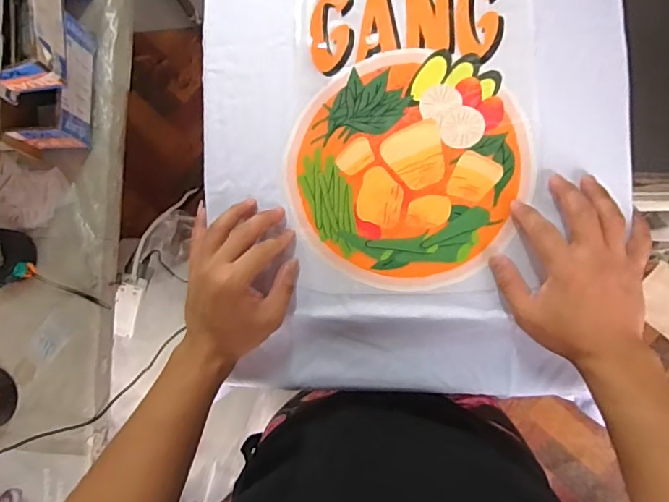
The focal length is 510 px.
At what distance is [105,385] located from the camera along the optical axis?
667 millimetres

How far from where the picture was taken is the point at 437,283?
487 millimetres

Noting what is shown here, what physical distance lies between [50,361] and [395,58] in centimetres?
56.9

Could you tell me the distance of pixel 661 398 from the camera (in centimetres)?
40.1

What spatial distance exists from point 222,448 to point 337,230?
1.999ft

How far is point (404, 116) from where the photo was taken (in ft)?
1.662

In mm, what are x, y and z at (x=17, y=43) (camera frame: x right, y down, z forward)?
(-365, -239, 570)

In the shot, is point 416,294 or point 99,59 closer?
point 416,294

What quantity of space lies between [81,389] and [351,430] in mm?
403

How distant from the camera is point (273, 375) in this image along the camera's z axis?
508mm

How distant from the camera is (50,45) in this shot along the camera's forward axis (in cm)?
55.4

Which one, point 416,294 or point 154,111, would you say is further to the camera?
point 154,111

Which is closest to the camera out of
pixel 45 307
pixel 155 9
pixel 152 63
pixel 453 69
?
pixel 453 69

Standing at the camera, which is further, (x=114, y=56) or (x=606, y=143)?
(x=114, y=56)

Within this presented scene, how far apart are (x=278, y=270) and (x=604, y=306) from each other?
0.918ft

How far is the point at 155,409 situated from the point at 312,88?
1.100 feet

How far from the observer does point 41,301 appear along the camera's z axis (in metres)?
0.662

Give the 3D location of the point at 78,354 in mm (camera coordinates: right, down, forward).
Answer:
(-334, 136, 650)

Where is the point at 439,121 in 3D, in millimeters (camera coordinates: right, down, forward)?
(100, -124, 502)

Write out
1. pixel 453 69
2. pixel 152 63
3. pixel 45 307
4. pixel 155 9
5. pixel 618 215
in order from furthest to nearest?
pixel 152 63
pixel 155 9
pixel 45 307
pixel 453 69
pixel 618 215

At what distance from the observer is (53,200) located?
67.6 cm

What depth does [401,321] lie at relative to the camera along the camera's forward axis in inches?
18.91

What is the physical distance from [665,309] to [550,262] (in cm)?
111.0
